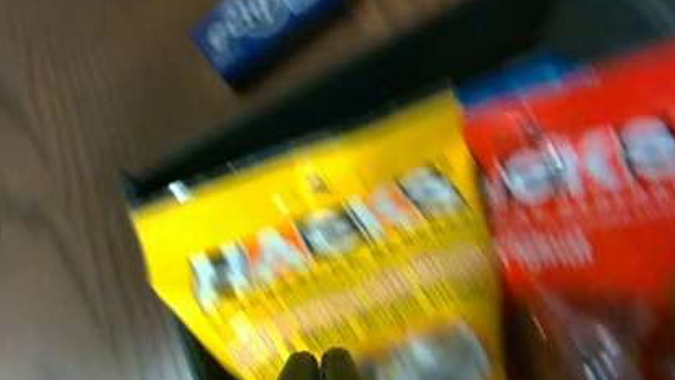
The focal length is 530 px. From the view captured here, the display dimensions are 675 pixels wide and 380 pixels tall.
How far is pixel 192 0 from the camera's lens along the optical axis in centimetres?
31.2

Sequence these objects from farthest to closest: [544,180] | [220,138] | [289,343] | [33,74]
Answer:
[33,74] → [220,138] → [544,180] → [289,343]

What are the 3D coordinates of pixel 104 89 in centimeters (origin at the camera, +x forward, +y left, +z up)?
(30.4, 13.6, 5.9)

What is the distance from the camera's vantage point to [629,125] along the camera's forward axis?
166 millimetres

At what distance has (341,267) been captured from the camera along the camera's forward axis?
0.158 metres

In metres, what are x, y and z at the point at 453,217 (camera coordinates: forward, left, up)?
(0.168, -0.036, -0.009)

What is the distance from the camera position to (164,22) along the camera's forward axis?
311 millimetres

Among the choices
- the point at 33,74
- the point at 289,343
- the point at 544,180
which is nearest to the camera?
the point at 289,343

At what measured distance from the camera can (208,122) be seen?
0.284 m

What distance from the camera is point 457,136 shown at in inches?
7.22

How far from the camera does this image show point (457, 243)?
0.163m

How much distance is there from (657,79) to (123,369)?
24.7 cm

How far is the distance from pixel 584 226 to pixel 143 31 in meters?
0.264

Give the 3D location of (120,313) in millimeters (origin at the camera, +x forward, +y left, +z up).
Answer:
(258, 108, -62)

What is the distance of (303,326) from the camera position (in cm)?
15.3

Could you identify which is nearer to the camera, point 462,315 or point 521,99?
point 462,315

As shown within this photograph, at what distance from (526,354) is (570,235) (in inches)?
1.51

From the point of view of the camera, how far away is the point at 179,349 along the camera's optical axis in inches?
9.73

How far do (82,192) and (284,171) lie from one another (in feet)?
0.543

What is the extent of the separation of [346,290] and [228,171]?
0.077m

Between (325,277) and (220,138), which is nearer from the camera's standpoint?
(325,277)

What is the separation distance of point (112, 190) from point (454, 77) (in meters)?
0.186

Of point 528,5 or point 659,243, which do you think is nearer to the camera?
point 659,243
